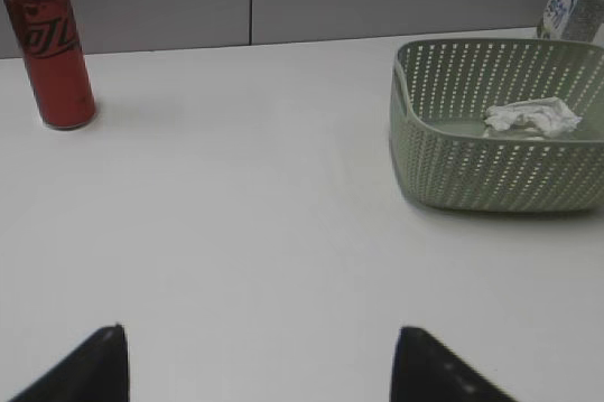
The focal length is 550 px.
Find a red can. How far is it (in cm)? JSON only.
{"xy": [47, 48], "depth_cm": 48.3}
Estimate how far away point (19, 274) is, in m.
0.42
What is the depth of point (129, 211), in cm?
46.9
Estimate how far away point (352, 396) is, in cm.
35.0
